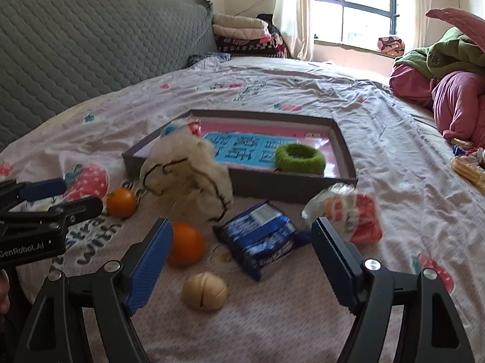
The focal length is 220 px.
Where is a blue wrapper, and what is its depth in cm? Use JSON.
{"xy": [263, 239], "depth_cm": 17.1}
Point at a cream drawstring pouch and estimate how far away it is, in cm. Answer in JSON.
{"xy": [188, 177], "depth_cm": 22.3}
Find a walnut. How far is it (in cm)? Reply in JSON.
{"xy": [204, 291], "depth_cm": 13.0}
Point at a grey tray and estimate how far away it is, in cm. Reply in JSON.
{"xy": [292, 185], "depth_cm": 22.9}
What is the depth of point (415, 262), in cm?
14.4
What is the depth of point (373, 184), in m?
0.263
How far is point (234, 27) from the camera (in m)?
1.759
